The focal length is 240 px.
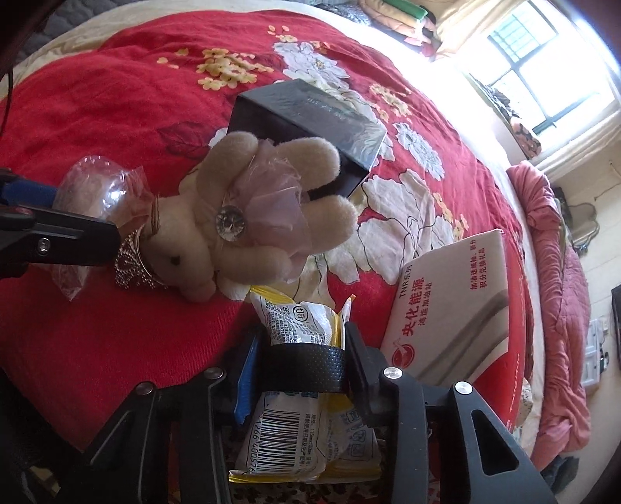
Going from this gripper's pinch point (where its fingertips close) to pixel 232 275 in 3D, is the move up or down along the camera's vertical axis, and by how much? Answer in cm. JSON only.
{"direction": "up", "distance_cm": 3.2}

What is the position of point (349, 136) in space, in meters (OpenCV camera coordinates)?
(0.022, -0.064, 0.106)

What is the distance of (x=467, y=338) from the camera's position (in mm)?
93

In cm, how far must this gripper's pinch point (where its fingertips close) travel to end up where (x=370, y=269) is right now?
6.3

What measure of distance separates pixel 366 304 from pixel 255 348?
0.08 metres

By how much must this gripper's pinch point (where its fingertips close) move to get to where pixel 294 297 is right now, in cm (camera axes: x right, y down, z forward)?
(-0.8, -1.8, 0.8)

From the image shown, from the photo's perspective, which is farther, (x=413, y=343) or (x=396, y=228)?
(x=396, y=228)

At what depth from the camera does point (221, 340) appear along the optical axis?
111 millimetres

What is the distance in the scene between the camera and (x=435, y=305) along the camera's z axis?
0.402 feet

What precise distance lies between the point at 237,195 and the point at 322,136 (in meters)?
0.05

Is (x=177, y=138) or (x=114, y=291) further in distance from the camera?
(x=177, y=138)

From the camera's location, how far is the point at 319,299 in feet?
0.47

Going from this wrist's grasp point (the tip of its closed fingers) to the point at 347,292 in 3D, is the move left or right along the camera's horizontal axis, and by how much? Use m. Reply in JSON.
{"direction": "right", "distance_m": 0.025}

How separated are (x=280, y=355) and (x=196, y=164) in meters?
0.13

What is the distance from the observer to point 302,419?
7.9 centimetres

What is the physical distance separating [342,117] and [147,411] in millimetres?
159

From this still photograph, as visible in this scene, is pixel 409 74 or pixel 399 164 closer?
pixel 399 164

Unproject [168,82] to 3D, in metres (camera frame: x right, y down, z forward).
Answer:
(-0.122, -0.162, 0.138)

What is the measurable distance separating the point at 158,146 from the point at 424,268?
200 mm

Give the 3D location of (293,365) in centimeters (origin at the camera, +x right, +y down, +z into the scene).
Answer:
(-0.5, 3.8, 8.6)

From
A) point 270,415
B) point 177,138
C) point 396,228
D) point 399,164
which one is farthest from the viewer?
point 399,164

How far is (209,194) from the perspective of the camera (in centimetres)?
9.0

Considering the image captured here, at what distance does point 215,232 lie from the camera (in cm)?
9.9

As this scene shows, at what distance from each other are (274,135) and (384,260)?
114mm

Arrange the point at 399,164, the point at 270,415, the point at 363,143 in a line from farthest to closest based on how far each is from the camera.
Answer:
1. the point at 399,164
2. the point at 363,143
3. the point at 270,415

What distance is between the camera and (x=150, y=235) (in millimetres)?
82

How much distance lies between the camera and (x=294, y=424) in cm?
7.7
